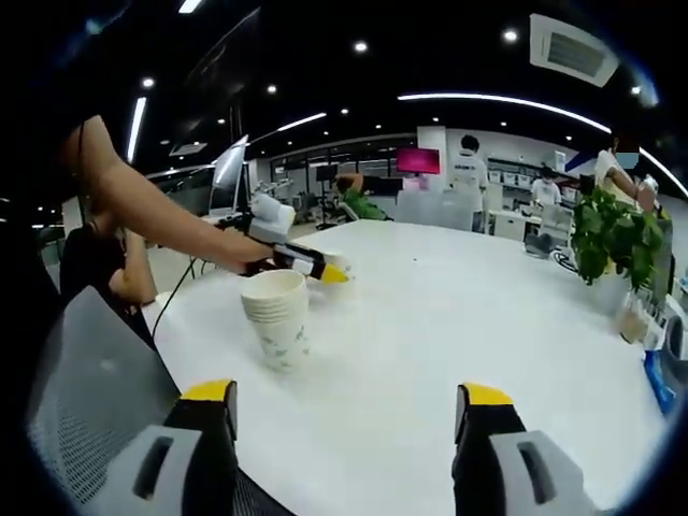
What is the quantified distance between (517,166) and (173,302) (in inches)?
214.92

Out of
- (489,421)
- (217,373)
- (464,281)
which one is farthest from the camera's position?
(464,281)

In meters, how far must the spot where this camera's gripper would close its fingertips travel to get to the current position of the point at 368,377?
0.136

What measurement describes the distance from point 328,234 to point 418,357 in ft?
2.547

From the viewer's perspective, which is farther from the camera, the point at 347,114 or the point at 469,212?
the point at 347,114

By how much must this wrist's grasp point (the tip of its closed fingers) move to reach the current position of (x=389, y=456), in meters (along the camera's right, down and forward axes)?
(0.028, 0.103, 0.022)

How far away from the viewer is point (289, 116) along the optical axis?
377.1 centimetres

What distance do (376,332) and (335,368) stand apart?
0.092 m

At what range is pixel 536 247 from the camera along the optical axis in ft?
2.082

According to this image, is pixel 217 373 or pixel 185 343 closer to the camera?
pixel 217 373

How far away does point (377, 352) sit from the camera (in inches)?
11.35

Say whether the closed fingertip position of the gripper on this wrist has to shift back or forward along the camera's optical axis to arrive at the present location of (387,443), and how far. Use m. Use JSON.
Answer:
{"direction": "forward", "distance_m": 0.035}

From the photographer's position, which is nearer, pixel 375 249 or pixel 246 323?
pixel 246 323

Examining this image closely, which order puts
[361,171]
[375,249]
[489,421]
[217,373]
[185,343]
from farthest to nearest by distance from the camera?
[361,171]
[375,249]
[185,343]
[217,373]
[489,421]

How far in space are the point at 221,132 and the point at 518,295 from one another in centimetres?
546.9

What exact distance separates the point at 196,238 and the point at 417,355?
36.5 cm

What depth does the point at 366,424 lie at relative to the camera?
0.611 feet

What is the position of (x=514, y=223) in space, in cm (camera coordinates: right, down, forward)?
(199.9, -63.0, 206.6)

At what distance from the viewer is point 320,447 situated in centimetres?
16.1

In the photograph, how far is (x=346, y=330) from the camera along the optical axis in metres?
0.337

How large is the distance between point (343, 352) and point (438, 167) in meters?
3.079

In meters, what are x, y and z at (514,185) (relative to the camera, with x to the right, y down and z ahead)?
(3.486, -1.874, 3.405)

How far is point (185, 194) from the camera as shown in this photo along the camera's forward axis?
14.830ft

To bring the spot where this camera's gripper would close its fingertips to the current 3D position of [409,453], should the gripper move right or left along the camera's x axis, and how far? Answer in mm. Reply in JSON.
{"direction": "right", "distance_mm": 46}

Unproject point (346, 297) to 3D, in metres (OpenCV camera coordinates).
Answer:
(0.003, 0.040, 0.434)

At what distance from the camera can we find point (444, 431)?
16.5cm

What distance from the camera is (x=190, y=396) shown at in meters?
0.074
